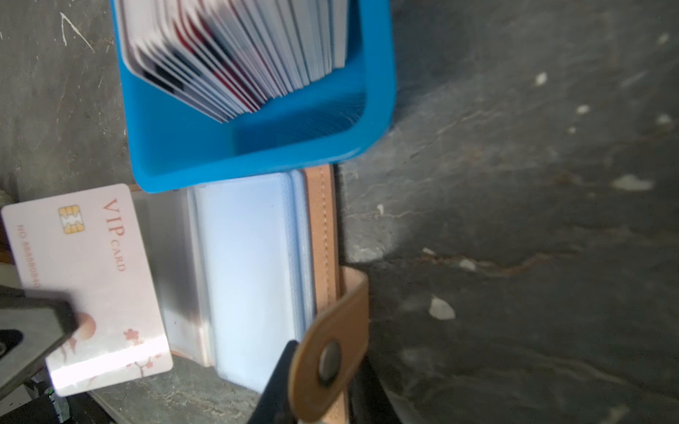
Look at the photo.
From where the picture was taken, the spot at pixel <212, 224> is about 12 centimeters away.
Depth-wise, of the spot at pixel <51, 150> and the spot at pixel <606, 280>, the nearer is the spot at pixel <606, 280>.
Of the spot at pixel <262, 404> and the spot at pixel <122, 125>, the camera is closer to the spot at pixel <262, 404>.
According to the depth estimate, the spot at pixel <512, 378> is 8 centimeters from the camera.
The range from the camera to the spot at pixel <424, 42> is 8 centimeters.
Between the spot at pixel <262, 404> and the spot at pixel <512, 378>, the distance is 7 centimeters.
